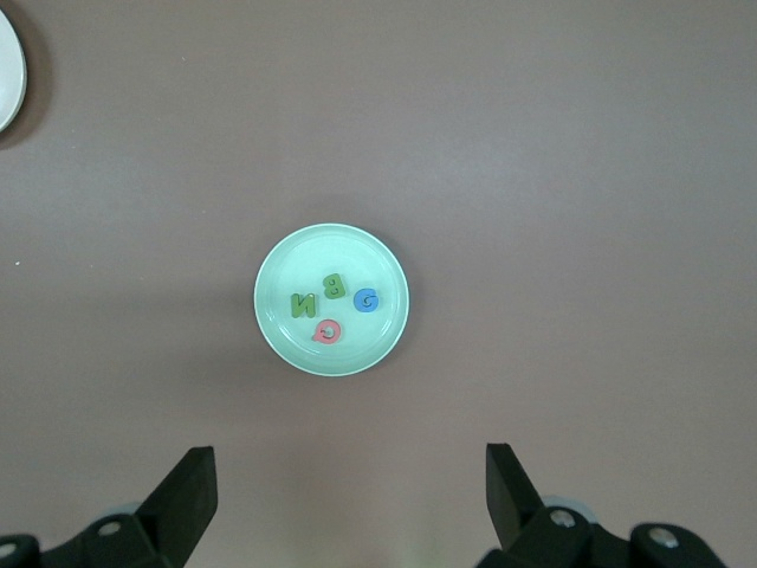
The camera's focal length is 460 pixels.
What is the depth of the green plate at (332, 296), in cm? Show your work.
Real size ≈ 19.7 cm
Opposite edges: (254, 299), (408, 299)
Size in pixels = 408 - 254 = 154 px
Depth = focal length * real size / size in pixels = 460 * 19.7 / 154 = 58.8 cm
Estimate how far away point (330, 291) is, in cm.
60.2
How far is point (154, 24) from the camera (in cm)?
56.8
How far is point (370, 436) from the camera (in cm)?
63.4
